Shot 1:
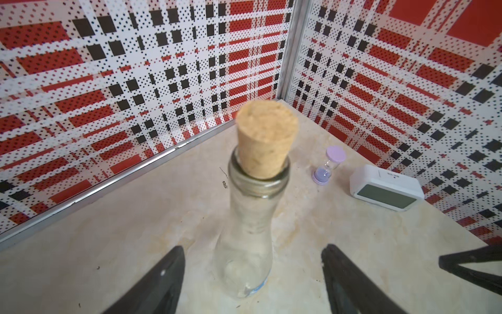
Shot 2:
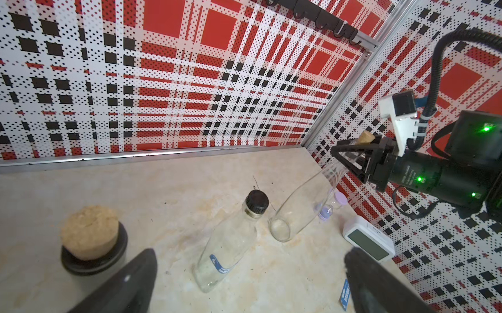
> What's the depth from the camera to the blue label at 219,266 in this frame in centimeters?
The depth is 31 cm.
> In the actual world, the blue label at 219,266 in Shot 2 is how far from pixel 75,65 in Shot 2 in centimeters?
Roughly 43 cm.
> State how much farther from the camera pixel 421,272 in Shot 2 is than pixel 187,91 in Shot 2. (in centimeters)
Pixel 421,272 in Shot 2 is 14 cm farther back.
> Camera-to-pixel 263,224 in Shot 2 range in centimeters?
Looks like 56 cm.
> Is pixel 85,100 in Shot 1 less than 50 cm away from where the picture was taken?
yep
